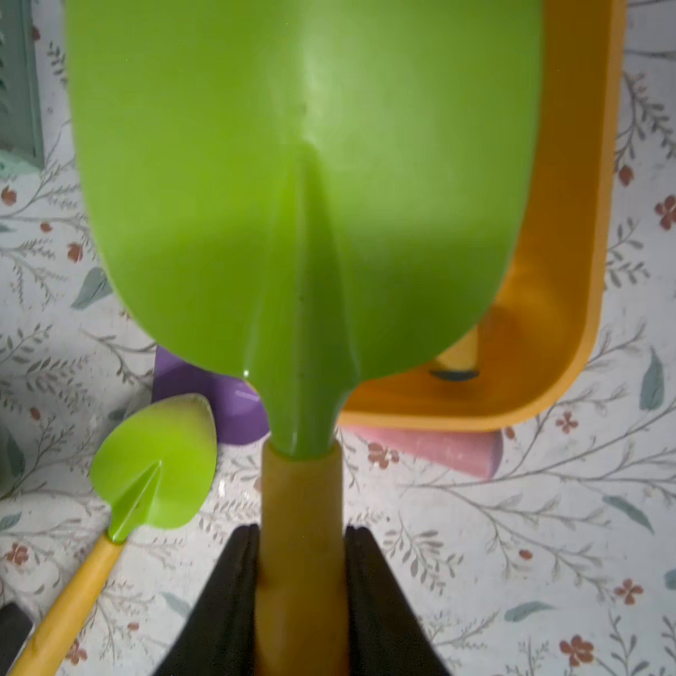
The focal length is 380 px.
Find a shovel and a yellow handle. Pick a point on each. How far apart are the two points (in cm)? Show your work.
Shovel: pixel (155, 461), depth: about 24.4 cm
Yellow handle: pixel (302, 601), depth: about 6.9 cm
Offset across the image: about 10.2 cm
Depth offset = 24.4 - 6.9 = 17.5 cm
Distance = sqrt(offset across the image^2 + depth offset^2) = sqrt(10.2^2 + 17.5^2) = 20.3 cm
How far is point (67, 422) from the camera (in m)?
0.26
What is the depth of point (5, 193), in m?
0.25
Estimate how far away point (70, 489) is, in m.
0.26
